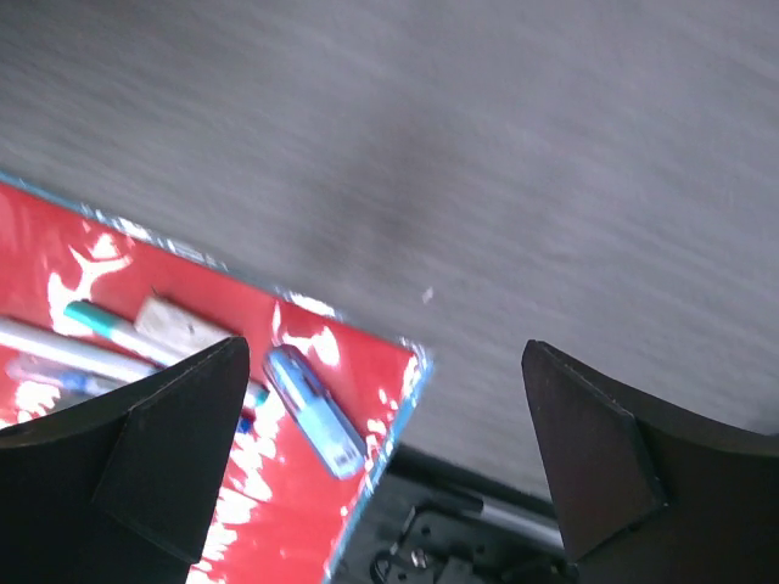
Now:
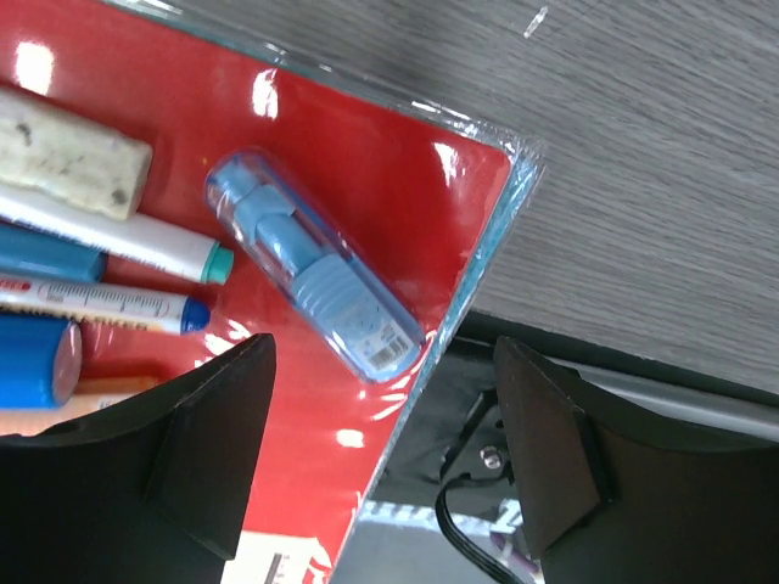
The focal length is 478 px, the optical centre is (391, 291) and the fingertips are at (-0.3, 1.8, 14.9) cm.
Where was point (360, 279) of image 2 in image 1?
[335, 415]
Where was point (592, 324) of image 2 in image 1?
[483, 462]
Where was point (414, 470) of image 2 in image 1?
[367, 566]
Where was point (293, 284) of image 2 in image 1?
[300, 414]
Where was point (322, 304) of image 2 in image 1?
[313, 427]
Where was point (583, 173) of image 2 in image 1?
[461, 366]
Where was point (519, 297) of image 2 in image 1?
[432, 439]
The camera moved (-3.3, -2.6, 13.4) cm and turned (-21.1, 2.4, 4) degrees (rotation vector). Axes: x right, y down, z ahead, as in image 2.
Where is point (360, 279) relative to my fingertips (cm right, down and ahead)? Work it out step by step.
Match in image 1: (335, 415)
Lens distortion: small
Corrected for the turn = (335, 415) rotated by (21.1, -2.4, -4) degrees = (319, 241)
Shift in x = 319 - 360 = -41 px
Pixels from centre = 319 - 391 = -72 px
Depth = (focal length * move right - pixels from centre * move ahead) / shift = (478 * (-3.3) - (-72) * 13.4) / (-41) = (-1577.4 - (-964.8)) / (-41) = -612.6 / (-41) = 14.9 cm
Right of the camera = (x - centre x) * depth / focal length = (360 - 391) * 14.9 / 478 = -1.0 cm
Down from the camera = (y - centre y) * depth / focal length = (279 - 291) * 14.9 / 478 = -0.4 cm
From the fingertips = (right, down, depth) - fingertips = (-1.0, -0.4, 14.9) - (-0.3, 1.8, 14.9) = (-0.7, -2.2, 0.0) cm
Between the fingers? no
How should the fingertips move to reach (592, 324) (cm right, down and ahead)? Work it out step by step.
Match in image 1: (483, 462)
Lens distortion: small
Corrected for the turn = (483, 462) rotated by (21.1, -2.4, -4) degrees = (463, 273)
Shift in x = 463 - 592 = -129 px
Pixels from centre = 463 - 391 = 72 px
Depth = (focal length * move right - pixels from centre * move ahead) / shift = (478 * (-3.3) - 72 * 13.4) / (-129) = (-1577.4 - 964.8) / (-129) = -2542.2 / (-129) = 19.7 cm
Right of the camera = (x - centre x) * depth / focal length = (592 - 391) * 19.7 / 478 = 8.3 cm
Down from the camera = (y - centre y) * depth / focal length = (324 - 291) * 19.7 / 478 = 1.4 cm
From the fingertips = (right, down, depth) - fingertips = (8.3, 1.4, 19.7) - (-0.3, 1.8, 14.9) = (8.6, -0.4, 4.8) cm
Between the fingers? no
